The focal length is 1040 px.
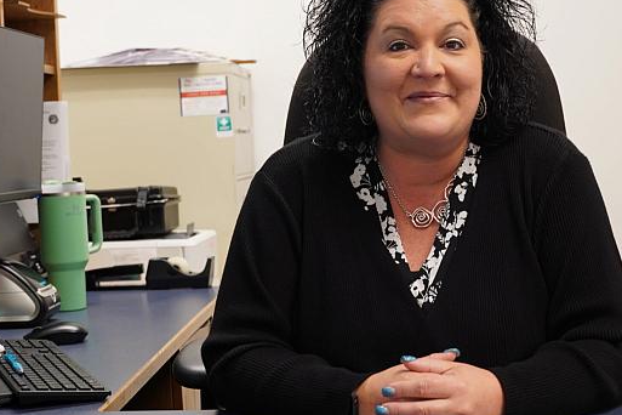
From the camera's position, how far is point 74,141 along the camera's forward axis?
3.23 meters

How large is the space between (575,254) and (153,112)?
197 cm

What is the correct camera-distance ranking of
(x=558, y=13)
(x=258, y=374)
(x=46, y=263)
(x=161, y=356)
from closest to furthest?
(x=258, y=374)
(x=161, y=356)
(x=46, y=263)
(x=558, y=13)

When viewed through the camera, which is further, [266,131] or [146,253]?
[266,131]

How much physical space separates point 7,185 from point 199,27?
1400mm

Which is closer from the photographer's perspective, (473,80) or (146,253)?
(473,80)

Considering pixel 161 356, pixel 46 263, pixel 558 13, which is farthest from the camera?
pixel 558 13

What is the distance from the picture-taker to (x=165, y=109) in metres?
3.18

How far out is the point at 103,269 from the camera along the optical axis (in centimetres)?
266

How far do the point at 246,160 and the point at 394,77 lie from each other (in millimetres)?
1918

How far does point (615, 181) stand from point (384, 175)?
207 centimetres

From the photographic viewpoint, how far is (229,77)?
3171mm

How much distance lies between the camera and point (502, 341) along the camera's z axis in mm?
1453

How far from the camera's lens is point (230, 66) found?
10.5 ft

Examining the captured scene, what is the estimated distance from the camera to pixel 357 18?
1.61 m

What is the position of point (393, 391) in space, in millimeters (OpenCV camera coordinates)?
(98, 219, 1230)

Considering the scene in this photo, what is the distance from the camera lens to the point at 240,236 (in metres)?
1.54

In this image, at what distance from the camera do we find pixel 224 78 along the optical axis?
10.3ft

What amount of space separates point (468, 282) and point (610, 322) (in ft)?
0.67

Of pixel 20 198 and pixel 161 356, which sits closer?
pixel 161 356

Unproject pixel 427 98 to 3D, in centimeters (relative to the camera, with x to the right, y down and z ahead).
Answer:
(17, -16, 149)

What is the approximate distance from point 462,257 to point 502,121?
9.0 inches

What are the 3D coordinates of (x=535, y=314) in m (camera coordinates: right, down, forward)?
(0.32, 0.15, 1.47)
